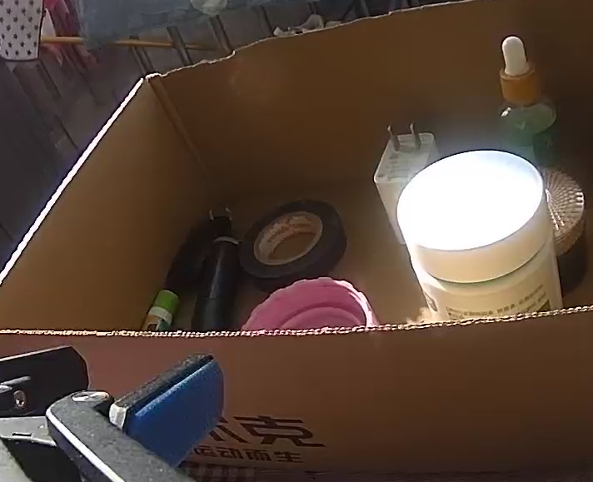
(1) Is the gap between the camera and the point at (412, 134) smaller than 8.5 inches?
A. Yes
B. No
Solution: B.
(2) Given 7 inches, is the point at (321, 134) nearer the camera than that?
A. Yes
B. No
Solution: B.
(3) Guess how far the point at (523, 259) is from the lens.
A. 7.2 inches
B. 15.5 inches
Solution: A.
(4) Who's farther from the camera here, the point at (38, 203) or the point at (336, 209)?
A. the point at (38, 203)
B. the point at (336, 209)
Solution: A.
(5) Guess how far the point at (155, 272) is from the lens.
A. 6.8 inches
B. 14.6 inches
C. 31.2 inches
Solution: B.
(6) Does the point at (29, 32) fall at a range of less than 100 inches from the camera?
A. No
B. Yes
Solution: B.
